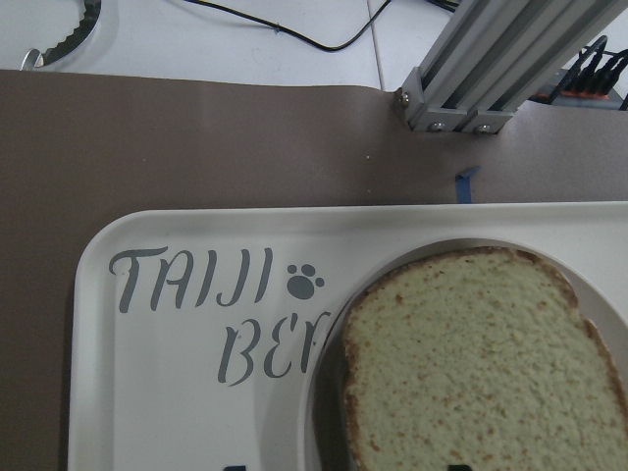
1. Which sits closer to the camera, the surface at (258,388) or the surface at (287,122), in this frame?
the surface at (258,388)
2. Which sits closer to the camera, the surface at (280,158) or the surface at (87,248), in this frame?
the surface at (87,248)
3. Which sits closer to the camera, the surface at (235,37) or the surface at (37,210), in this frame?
the surface at (37,210)
